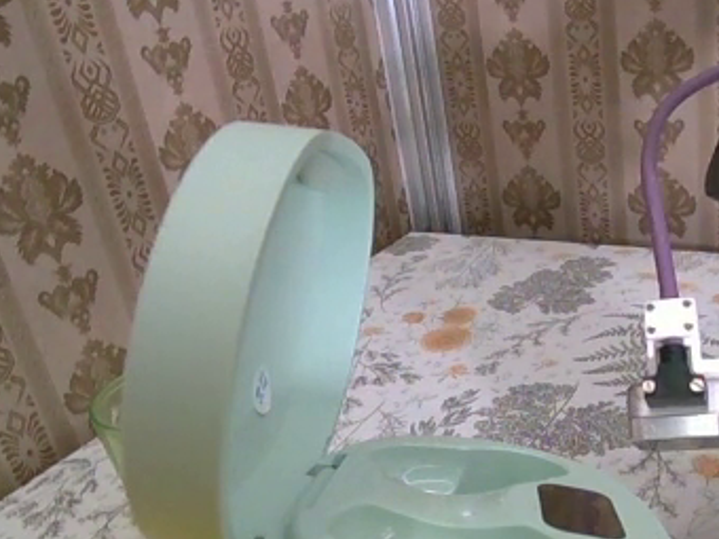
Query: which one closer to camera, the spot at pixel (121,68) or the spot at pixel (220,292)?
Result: spot at pixel (220,292)
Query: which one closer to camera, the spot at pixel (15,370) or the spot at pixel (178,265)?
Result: spot at pixel (178,265)
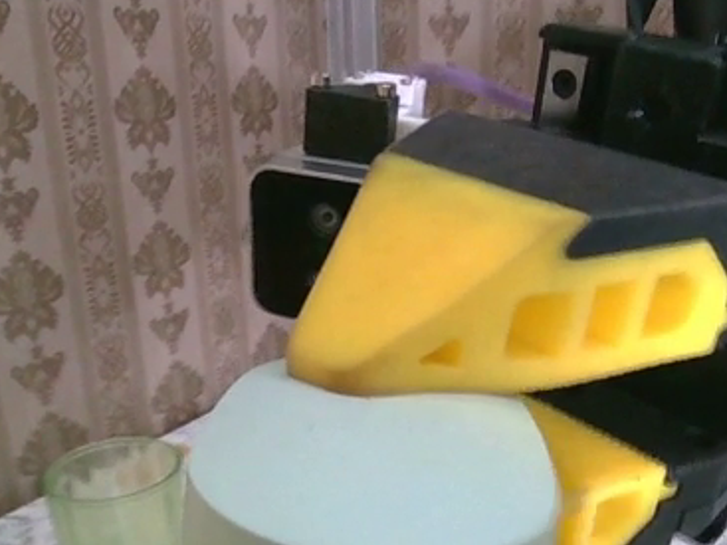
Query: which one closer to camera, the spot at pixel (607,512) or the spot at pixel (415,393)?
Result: spot at pixel (415,393)
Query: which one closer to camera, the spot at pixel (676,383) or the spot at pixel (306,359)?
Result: spot at pixel (306,359)
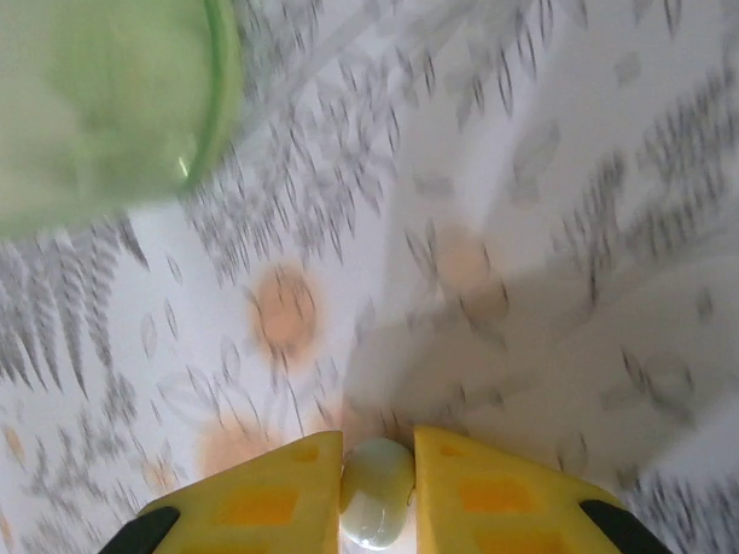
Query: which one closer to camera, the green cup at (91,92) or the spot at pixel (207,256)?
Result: green cup at (91,92)
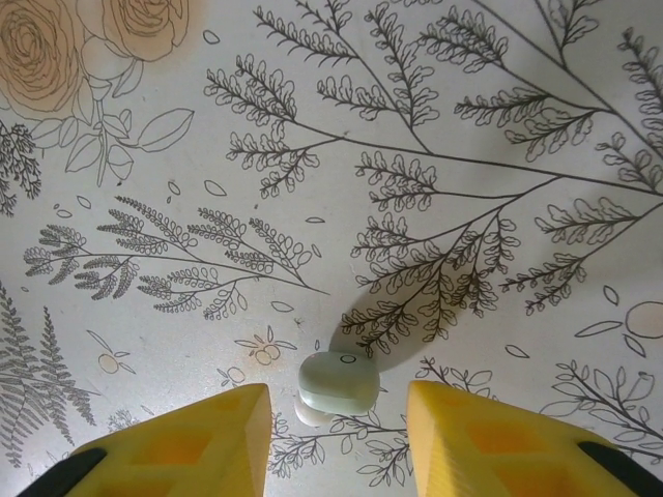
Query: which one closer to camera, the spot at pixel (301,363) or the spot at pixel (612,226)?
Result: spot at pixel (612,226)
